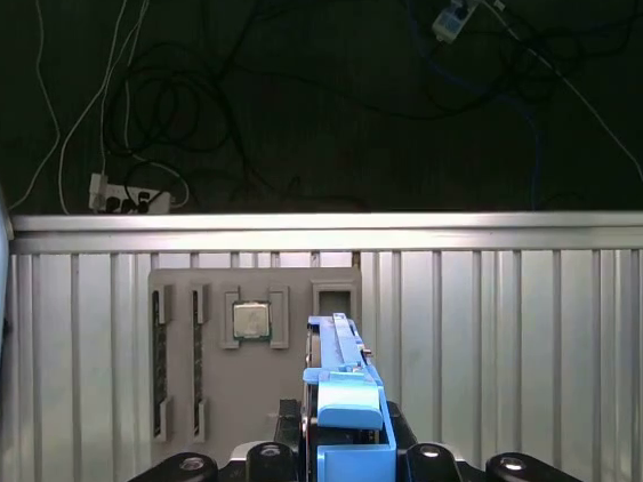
From the camera's point of view, is point x=530, y=81 or the ribbed metal table at x=522, y=344 farther away?
[A] the ribbed metal table at x=522, y=344 [B] point x=530, y=81
B
From the camera's point of view, is point x=58, y=388 or point x=459, y=138 farther away?
[A] point x=459, y=138 [B] point x=58, y=388
A
From the camera's point of view, is point x=563, y=173 or point x=31, y=377 farther away?
[A] point x=31, y=377 [B] point x=563, y=173
B
